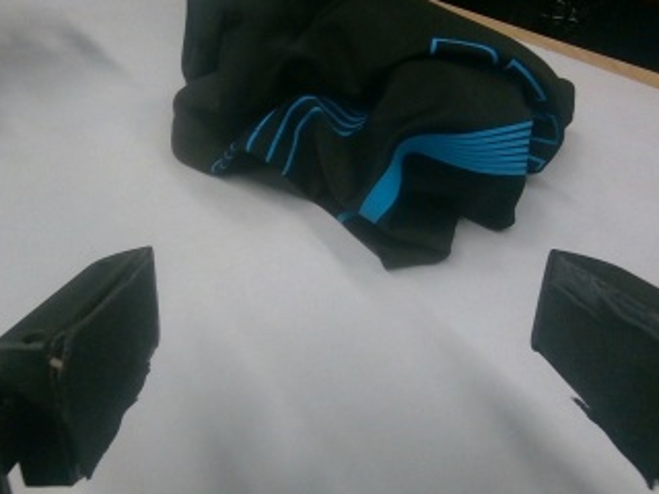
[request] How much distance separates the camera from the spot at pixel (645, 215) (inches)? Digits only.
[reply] 9.5
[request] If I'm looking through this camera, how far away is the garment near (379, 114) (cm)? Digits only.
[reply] 18.6
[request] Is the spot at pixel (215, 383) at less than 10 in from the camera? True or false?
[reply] true
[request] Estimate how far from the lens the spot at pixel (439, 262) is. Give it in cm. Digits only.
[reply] 20.3
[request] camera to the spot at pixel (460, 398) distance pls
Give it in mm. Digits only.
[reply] 156
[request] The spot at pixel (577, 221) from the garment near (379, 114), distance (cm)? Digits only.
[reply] 12.2
